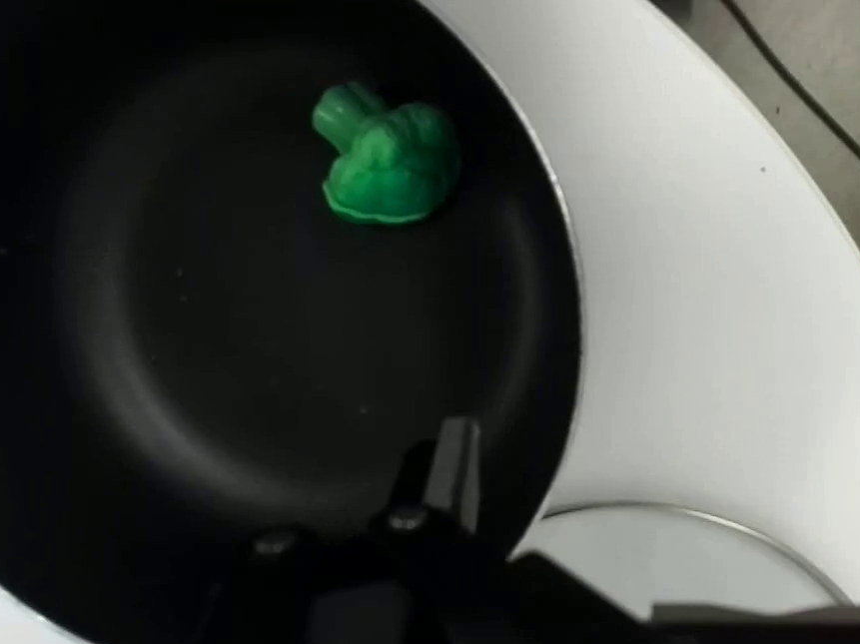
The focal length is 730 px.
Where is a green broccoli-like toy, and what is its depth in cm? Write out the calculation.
Pixel: (392, 171)
Edges: (379, 97), (399, 224)
Apparent size = sqrt((399 - 379)^2 + (224 - 97)^2) = 129 px
True size: about 4.9 cm
Distance from the camera = focal length * true size / apparent size = 730 * 4.9 / 129 = 27.7 cm
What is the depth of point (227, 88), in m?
0.304
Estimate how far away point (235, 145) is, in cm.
31.3
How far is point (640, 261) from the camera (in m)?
0.316
